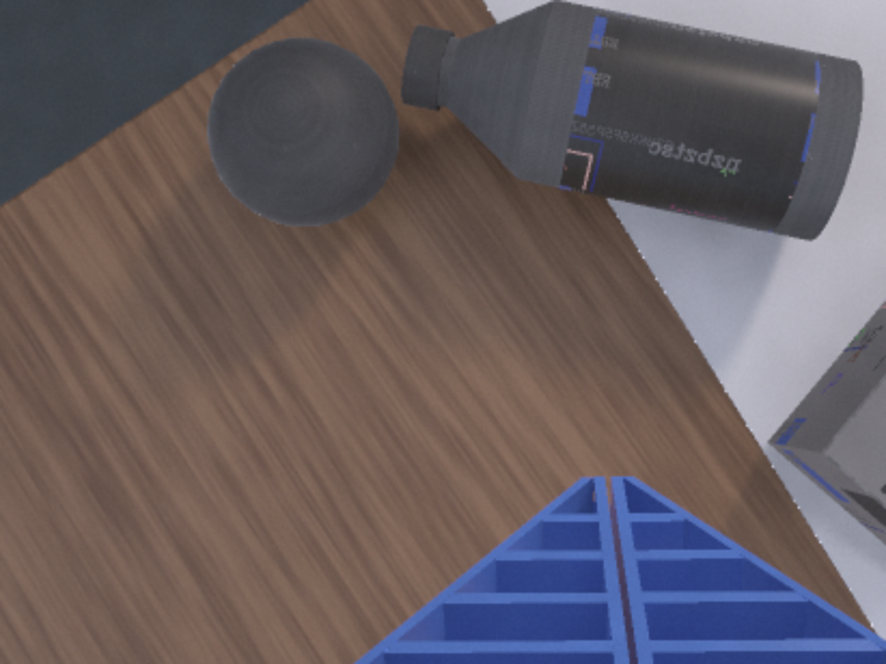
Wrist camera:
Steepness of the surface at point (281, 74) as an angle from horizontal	21 degrees
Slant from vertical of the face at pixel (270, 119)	80 degrees
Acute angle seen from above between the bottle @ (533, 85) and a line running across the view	13 degrees
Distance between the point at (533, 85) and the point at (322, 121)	0.07 meters
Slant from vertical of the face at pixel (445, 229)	90 degrees
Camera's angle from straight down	6 degrees
